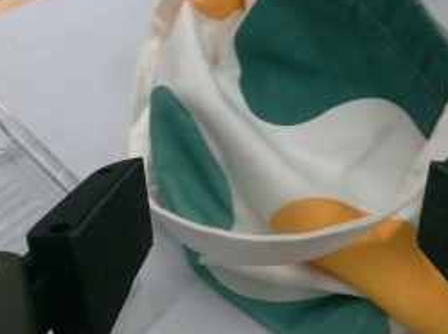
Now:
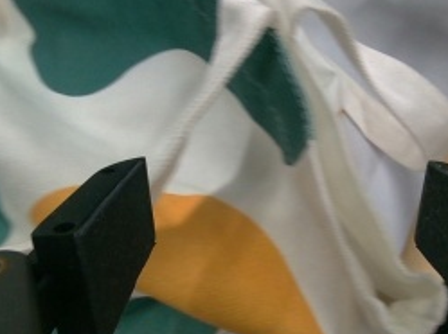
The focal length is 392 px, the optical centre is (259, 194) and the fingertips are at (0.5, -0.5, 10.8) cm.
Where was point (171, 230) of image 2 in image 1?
[382, 244]
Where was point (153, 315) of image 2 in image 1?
[344, 311]
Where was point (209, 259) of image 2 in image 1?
[412, 272]
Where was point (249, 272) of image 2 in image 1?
[439, 288]
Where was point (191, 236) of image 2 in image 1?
[398, 251]
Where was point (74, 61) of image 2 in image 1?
[278, 97]
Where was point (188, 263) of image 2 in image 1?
[396, 271]
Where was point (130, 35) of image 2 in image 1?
[332, 81]
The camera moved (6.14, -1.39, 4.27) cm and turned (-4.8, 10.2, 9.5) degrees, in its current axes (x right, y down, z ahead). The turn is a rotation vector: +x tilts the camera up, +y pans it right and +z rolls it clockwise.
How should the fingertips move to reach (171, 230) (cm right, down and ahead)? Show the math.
Match in image 1: (382, 244)
Lens distortion: small
Without the rotation = (382, 244) rotated by (4.8, -10.2, -9.5) degrees = (312, 195)
Parallax in x = 312 − 171 = 141 px
Pixels from centre = 312 − 259 = 53 px
Depth = (focal length × move right − pixels from centre × move ahead) ÷ parallax = (392 × 6.14 − 53 × 4.27) ÷ 141 = (2406.88 − 226.31) ÷ 141 = 2180.57 ÷ 141 = 15.5 cm
Right of the camera = (x − centre x) × depth ÷ focal length = (171 − 259) × 15.5 ÷ 392 = -3.5 cm
Down from the camera = (y − centre y) × depth ÷ focal length = (230 − 194) × 15.5 ÷ 392 = 1.4 cm
Offset = (right, down, depth) − fingertips = (-3.5, 1.4, 15.5) − (0.5, -0.5, 10.8) = (-4.0, 1.9, 4.7) cm
Between the fingers? no
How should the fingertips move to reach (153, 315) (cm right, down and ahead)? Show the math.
Match in image 1: (344, 311)
Lens distortion: small
Without the rotation = (344, 311) rotated by (4.8, -10.2, -9.5) degrees = (287, 264)
Parallax in x = 287 − 153 = 134 px
Pixels from centre = 287 − 259 = 28 px
Depth = (focal length × move right − pixels from centre × move ahead) ÷ parallax = (392 × 6.14 − 28 × 4.27) ÷ 134 = (2406.88 − 119.56) ÷ 134 = 2287.32 ÷ 134 = 17.1 cm
Right of the camera = (x − centre x) × depth ÷ focal length = (153 − 259) × 17.1 ÷ 392 = -4.6 cm
Down from the camera = (y − centre y) × depth ÷ focal length = (315 − 194) × 17.1 ÷ 392 = 5.3 cm
Offset = (right, down, depth) − fingertips = (-4.6, 5.3, 17.1) − (0.5, -0.5, 10.8) = (-5.1, 5.8, 6.3) cm
Between the fingers? no
